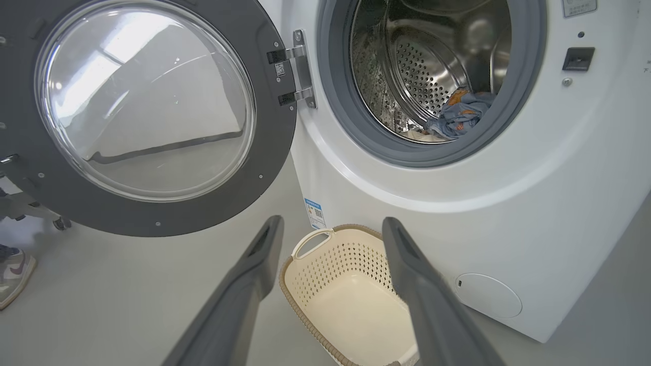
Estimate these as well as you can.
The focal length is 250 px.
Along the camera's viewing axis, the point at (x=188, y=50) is 13.5 in out.
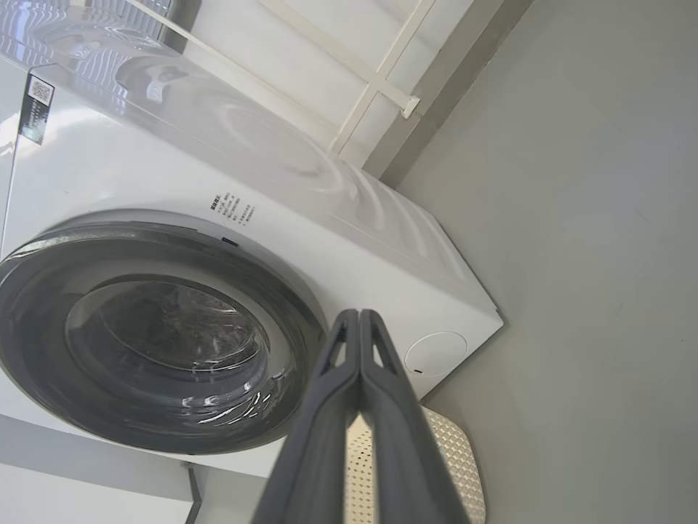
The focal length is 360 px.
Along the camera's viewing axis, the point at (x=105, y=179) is 14.6 in out.
